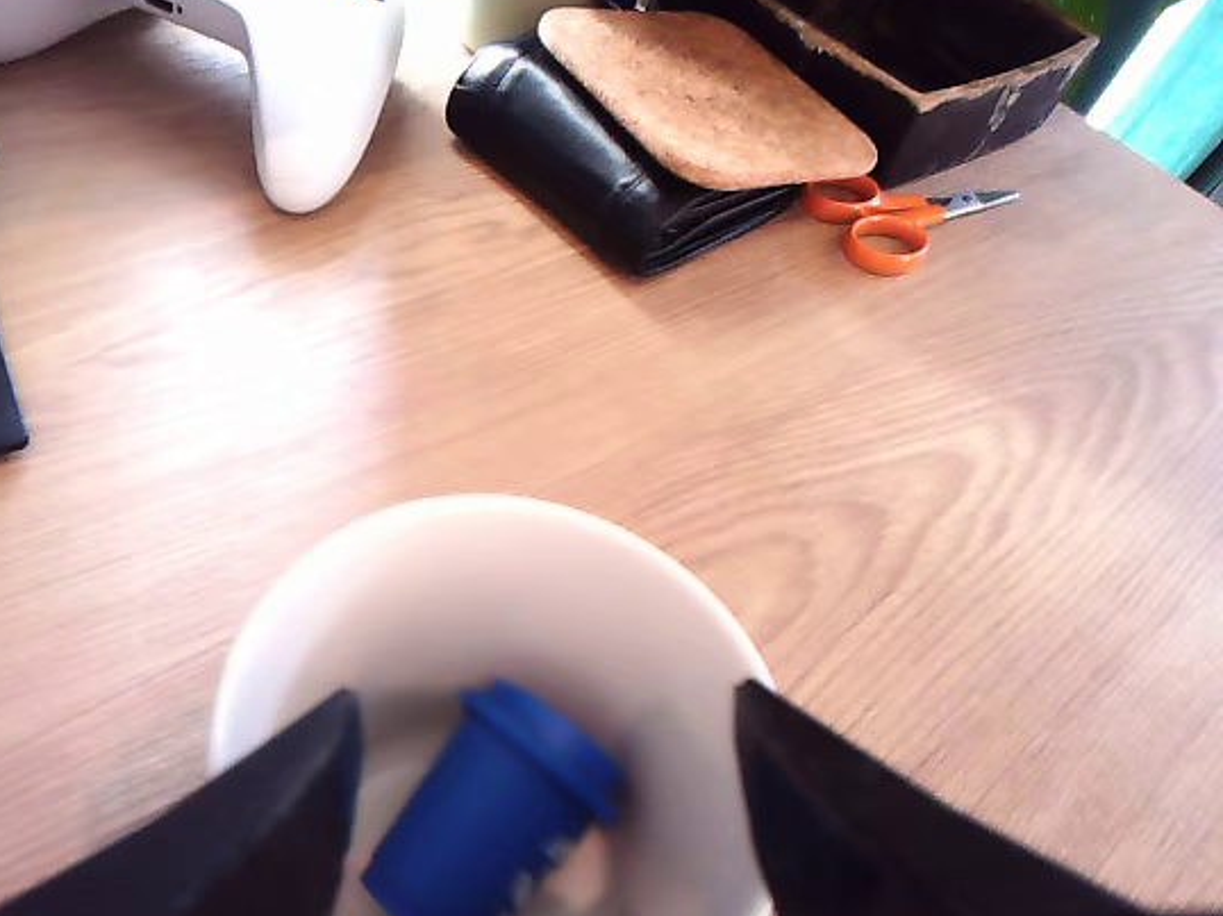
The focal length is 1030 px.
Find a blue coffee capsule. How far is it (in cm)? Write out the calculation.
Pixel: (492, 821)
Endpoints: (387, 912), (575, 723)
Size in pixels = √((575 - 387)² + (912 - 723)²) = 267 px
True size ≈ 4.4 cm
Depth = focal length · true size / size in pixels = 1030 · 4.4 / 267 = 17.0 cm
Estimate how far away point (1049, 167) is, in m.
0.45
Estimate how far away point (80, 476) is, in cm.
25.8
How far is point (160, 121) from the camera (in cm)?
35.9
